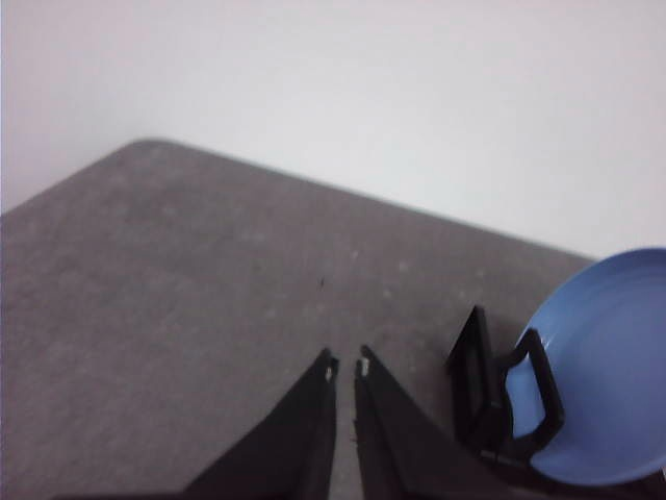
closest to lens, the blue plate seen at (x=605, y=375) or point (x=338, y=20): the blue plate seen at (x=605, y=375)
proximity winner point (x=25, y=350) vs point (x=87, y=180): point (x=25, y=350)
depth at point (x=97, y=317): 41.8cm
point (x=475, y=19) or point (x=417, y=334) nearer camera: point (x=417, y=334)
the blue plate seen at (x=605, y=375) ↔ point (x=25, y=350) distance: 46.4cm
